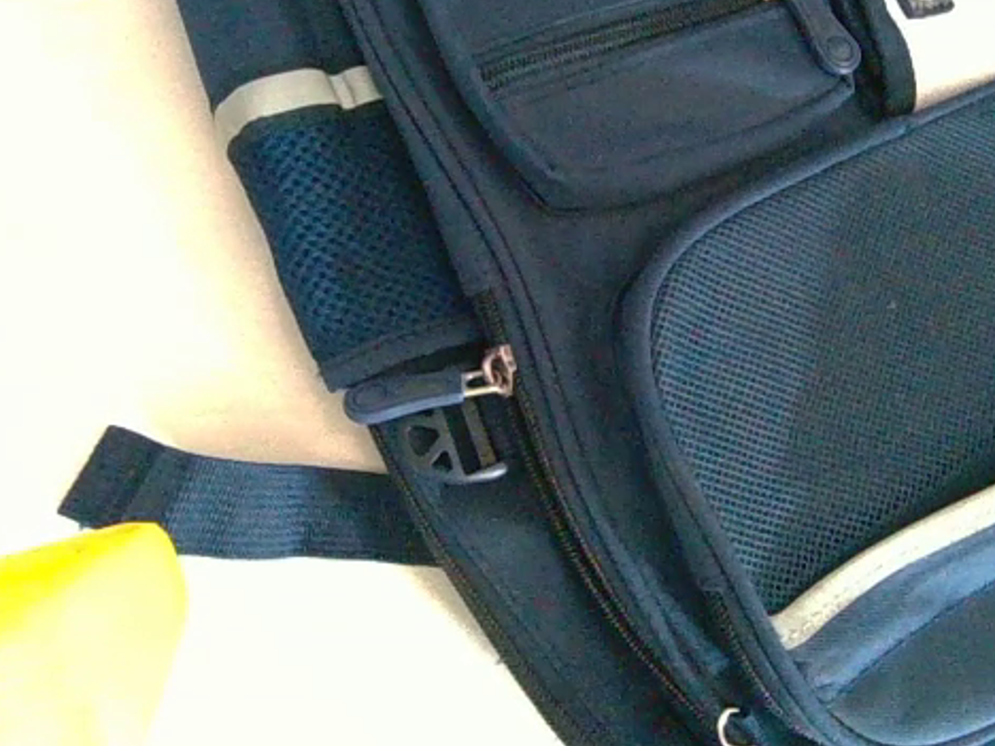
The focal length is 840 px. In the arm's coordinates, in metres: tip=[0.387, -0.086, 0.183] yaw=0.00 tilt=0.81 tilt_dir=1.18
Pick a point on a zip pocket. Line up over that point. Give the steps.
Zip pocket: pixel (638, 47)
Spot straight below the gripper: (387, 527)
Offset right in the picture ≈ 0.053 m
Offset up in the picture ≈ 0.129 m
Picture right, in the arm's axes = (cos(yaw), sin(yaw)) = (cos(0.00), sin(0.00)) = (1.000, 0.000)
Picture up, in the arm's axes = (-sin(yaw), cos(yaw)) = (0.000, 1.000)
Move = offset right × picture right + offset up × picture up = 0.053 × (1.000, 0.000) + 0.129 × (0.000, 1.000) = (0.053, 0.129) m
Target = tip + move = (0.387, -0.086) + (0.053, 0.129) = (0.440, 0.043) m
Length of the move = √(0.053² + 0.129²) = 0.139 m
Lined up before moving (within 0.02 m)? 0.139 ≥ 0.02, so no
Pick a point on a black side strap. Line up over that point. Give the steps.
Black side strap: pixel (247, 502)
Spot straight below the gripper: (387, 527)
Offset right in the picture ≈ -0.038 m
Offset up in the picture ≈ 0.007 m
Picture right, in the arm's axes = (cos(yaw), sin(yaw)) = (cos(0.00), sin(0.00)) = (1.000, 0.000)
Picture up, in the arm's axes = (-sin(yaw), cos(yaw)) = (0.000, 1.000)
Move = offset right × picture right + offset up × picture up = -0.038 × (1.000, 0.000) + 0.007 × (0.000, 1.000) = (-0.038, 0.007) m
Target = tip + move = (0.387, -0.086) + (-0.038, 0.007) = (0.349, -0.079) m
Length of the move = √((-0.038)² + 0.007²) = 0.039 m
Lined up before moving (within 0.02 m)? 0.039 ≥ 0.02, so no
